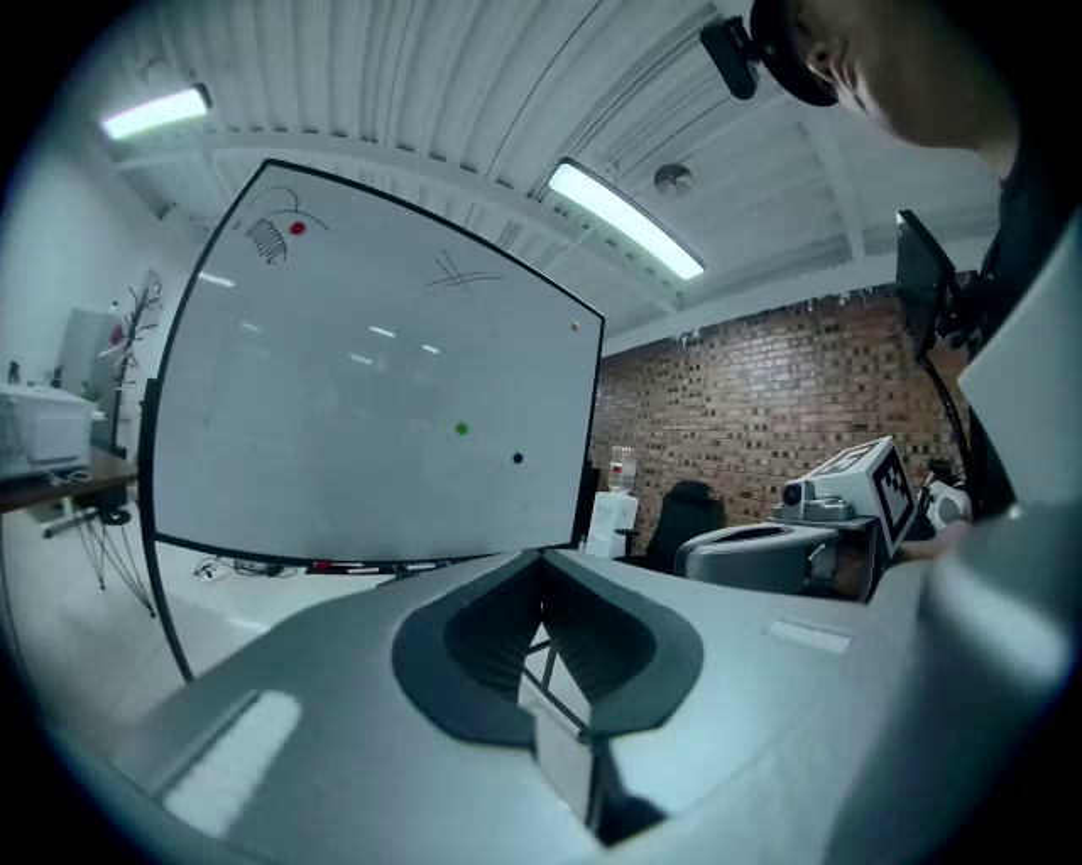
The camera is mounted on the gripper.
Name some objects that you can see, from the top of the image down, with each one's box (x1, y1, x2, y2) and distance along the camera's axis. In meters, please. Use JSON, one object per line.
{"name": "fluorescent ceiling light", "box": [548, 159, 703, 279], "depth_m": 1.042}
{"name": "black office chair", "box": [617, 481, 724, 574], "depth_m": 1.712}

